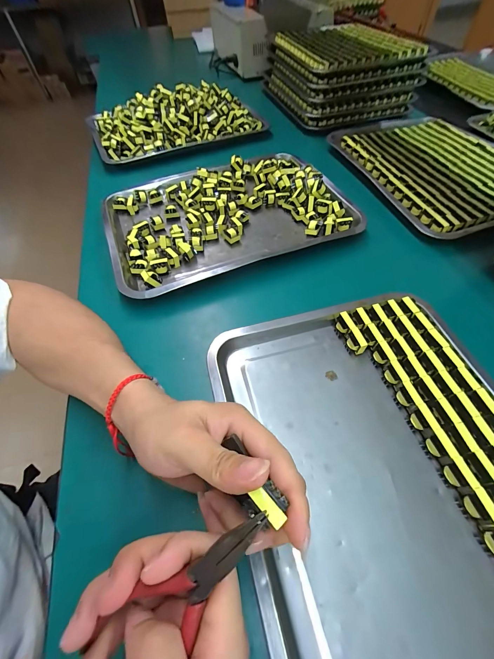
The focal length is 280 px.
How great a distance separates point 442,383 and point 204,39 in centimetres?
150.6

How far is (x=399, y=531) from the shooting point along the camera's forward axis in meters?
0.230

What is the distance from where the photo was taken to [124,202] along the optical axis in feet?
1.563

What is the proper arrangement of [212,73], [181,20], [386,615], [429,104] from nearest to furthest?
[386,615]
[429,104]
[212,73]
[181,20]

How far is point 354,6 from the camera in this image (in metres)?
1.160

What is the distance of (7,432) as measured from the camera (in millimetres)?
518

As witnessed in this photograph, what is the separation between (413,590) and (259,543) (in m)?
0.153

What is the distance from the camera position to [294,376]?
0.308m

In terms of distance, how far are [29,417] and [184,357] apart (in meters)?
0.432

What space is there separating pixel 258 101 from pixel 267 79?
7.0cm

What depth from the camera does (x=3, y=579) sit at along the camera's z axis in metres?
0.269

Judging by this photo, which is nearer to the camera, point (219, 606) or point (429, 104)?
point (219, 606)

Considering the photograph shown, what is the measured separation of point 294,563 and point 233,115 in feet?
2.651

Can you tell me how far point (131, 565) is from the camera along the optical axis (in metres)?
0.152

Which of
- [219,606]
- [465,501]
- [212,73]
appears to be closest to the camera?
[219,606]

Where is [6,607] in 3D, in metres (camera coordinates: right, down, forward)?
(-0.230, 0.266, 0.265)

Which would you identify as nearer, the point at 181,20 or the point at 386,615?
the point at 386,615

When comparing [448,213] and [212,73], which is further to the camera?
[212,73]

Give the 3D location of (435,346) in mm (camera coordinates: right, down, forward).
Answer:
(206, 19, 302)

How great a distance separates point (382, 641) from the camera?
0.193m

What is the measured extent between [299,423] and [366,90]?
0.752 m

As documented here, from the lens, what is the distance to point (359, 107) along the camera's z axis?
64.7 centimetres

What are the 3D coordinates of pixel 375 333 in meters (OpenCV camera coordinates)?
(0.145, 0.005, 0.311)
